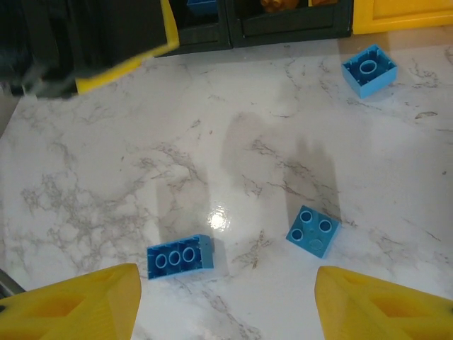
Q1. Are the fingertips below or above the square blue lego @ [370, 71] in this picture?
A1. Below

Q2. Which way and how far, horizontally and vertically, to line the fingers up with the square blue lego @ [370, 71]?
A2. Right: 4.7 inches / up: 2.1 inches

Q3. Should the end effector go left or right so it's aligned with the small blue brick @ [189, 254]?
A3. Left

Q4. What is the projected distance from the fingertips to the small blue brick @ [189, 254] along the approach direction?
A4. ~5.4 inches

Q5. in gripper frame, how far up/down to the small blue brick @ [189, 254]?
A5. Down: 4.3 inches

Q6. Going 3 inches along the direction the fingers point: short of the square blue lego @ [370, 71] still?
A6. Yep

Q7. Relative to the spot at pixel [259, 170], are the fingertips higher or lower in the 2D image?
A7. Lower

